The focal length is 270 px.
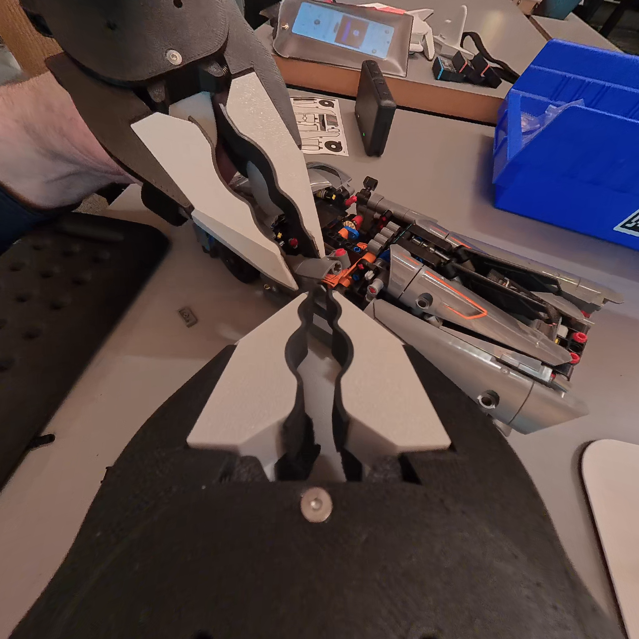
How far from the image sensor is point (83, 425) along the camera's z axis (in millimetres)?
160

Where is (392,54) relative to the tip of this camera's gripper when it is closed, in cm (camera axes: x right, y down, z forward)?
(10.9, -38.5, 25.1)

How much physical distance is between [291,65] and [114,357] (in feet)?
1.594

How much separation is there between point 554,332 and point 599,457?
0.344ft

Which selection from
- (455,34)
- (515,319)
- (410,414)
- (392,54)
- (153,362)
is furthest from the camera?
(455,34)

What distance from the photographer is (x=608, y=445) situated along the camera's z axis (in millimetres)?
178

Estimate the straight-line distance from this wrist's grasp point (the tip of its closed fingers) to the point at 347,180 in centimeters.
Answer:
10.7

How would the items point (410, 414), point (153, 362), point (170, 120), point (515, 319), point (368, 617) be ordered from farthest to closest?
point (153, 362), point (515, 319), point (170, 120), point (410, 414), point (368, 617)

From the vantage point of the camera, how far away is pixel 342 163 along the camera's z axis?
0.332 meters

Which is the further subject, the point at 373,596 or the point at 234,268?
the point at 234,268

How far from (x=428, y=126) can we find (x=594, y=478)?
0.455 metres

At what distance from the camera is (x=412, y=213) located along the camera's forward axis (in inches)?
7.22

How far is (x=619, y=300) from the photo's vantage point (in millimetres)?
151

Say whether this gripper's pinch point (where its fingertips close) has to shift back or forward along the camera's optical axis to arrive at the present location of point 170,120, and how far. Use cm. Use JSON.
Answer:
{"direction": "back", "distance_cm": 3.2}

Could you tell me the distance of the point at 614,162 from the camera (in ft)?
0.772

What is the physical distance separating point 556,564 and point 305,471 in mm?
131

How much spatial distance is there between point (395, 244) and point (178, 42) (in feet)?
0.457

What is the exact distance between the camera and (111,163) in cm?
15.8

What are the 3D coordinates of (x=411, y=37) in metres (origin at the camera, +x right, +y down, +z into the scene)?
(0.152, -0.468, 0.445)

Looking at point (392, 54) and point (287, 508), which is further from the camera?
point (392, 54)

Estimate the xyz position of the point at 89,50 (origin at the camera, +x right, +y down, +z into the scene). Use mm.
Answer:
(-91, -106, 106)

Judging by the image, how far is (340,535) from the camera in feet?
0.150

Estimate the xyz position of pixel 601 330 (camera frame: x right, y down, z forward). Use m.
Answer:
(0.243, 0.009, 0.231)

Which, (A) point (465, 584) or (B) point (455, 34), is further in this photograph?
(B) point (455, 34)

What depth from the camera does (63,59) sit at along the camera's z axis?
0.107 meters

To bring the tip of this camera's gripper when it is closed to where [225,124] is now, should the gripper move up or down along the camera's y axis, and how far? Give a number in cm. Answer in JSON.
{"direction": "up", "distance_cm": 8.2}
